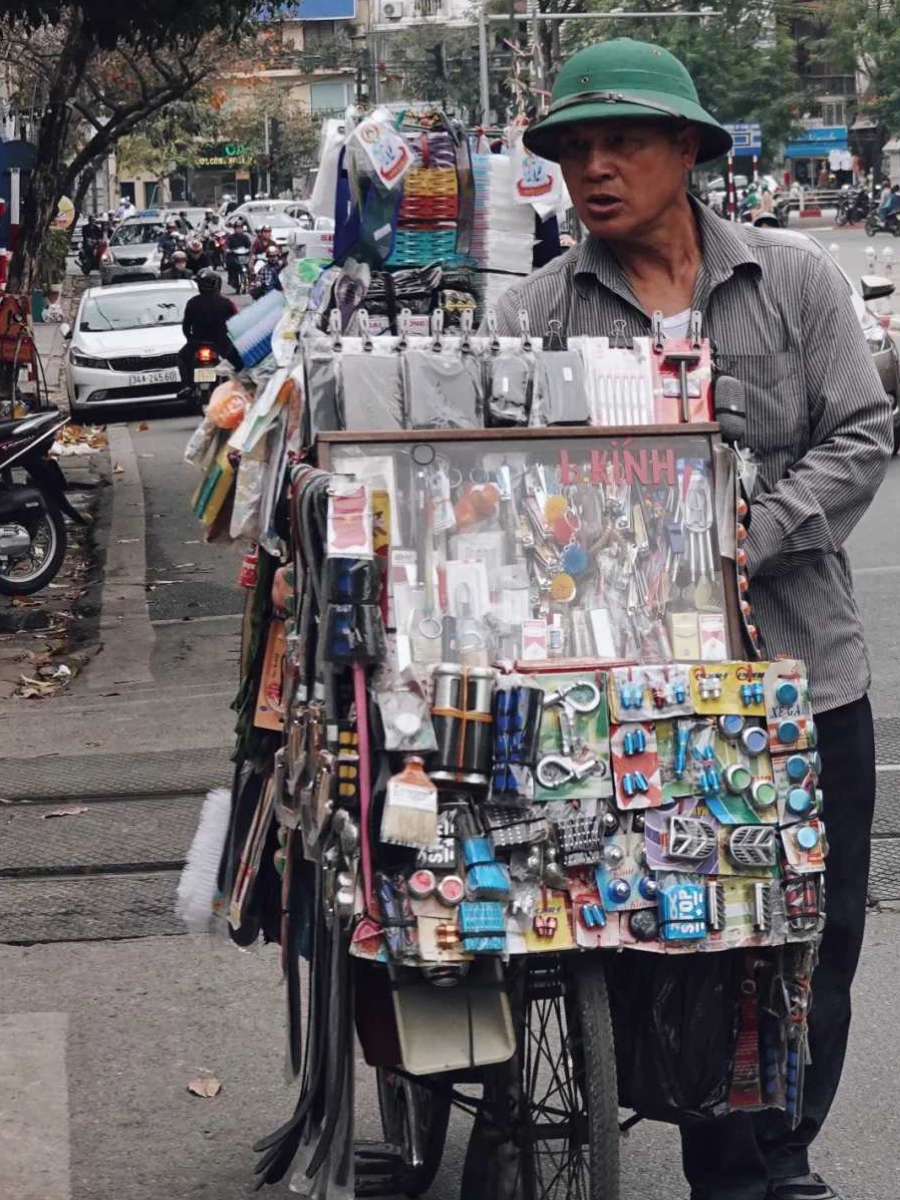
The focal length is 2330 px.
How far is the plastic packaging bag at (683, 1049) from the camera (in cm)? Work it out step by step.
Endpoints: (674, 955), (674, 1125)
Physical size ≈ 25.8 cm
Size in pixels = 1125 - 955 = 170 px
Depth = focal length * physical size / size in pixels = 2330 * 25.8 / 170 = 353.6 cm
